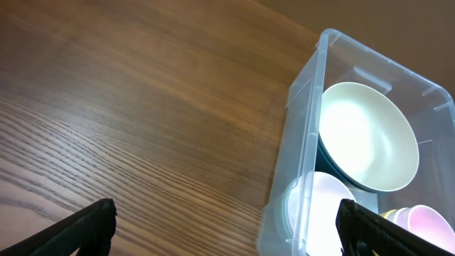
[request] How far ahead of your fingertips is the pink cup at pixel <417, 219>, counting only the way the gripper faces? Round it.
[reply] 5in
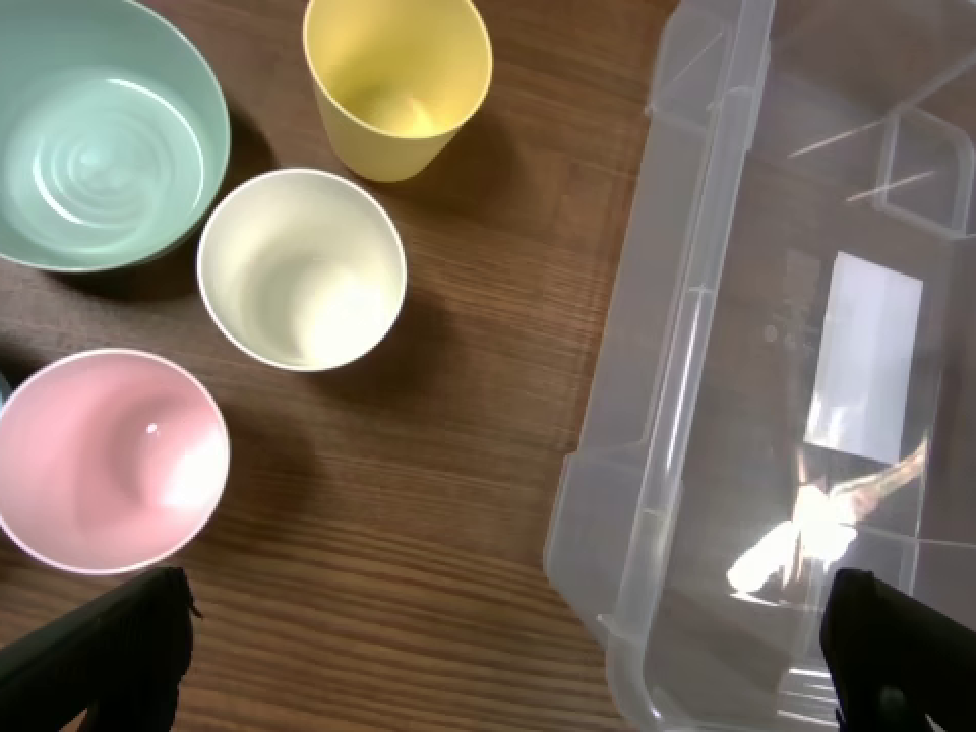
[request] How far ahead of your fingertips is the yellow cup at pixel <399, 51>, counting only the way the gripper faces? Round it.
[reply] 11in
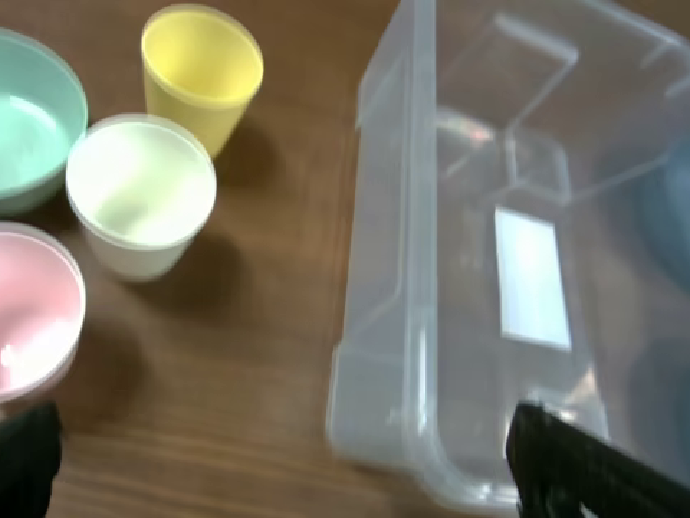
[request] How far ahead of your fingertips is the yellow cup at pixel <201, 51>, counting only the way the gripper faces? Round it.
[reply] 11in
